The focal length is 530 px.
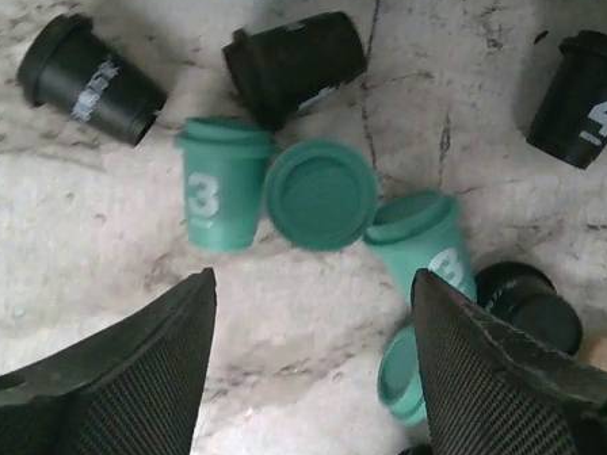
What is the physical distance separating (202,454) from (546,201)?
0.174 m

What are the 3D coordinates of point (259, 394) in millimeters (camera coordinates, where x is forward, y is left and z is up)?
(218, 18, -68)

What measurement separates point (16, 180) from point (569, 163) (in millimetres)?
208

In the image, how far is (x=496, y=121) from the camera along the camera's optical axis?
205 millimetres

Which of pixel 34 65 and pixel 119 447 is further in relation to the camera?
pixel 34 65

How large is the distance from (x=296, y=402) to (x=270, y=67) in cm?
13.2

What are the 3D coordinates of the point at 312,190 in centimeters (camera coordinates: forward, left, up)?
(16.7, -0.3, 1.2)

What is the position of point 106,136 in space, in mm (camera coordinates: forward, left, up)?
(190, 70, 32)

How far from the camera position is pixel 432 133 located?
206mm

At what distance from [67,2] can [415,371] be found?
187mm

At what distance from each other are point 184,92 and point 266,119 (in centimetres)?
4.4

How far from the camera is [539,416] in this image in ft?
0.205

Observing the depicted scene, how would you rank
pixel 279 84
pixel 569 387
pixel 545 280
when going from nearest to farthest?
pixel 569 387
pixel 279 84
pixel 545 280

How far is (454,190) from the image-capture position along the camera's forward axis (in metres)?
0.208

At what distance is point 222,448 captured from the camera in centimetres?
22.0

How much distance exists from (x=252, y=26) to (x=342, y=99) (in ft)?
0.143

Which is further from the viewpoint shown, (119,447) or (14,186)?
(14,186)

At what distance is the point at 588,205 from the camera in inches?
8.20

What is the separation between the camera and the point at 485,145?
0.676 feet

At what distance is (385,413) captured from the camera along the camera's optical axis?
0.715 feet

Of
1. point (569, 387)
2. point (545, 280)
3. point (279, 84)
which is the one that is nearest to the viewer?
point (569, 387)

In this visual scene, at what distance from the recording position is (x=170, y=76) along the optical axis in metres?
0.204

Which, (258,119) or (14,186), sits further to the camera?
(14,186)
